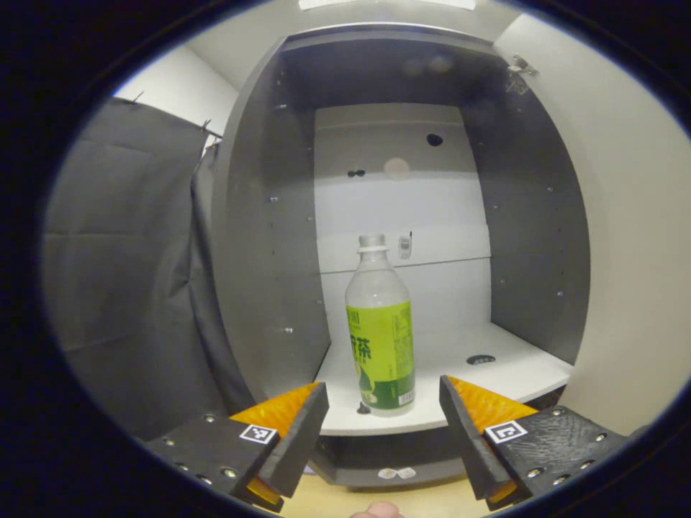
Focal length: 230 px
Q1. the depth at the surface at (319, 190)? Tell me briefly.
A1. From the viewpoint of this photo, the surface at (319, 190) is 47.4 centimeters away.

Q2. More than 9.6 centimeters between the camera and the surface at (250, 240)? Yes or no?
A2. Yes.

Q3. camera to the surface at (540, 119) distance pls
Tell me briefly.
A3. The z-distance from the camera to the surface at (540, 119) is 17.3 centimeters.

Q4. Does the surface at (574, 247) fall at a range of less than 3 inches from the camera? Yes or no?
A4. No.

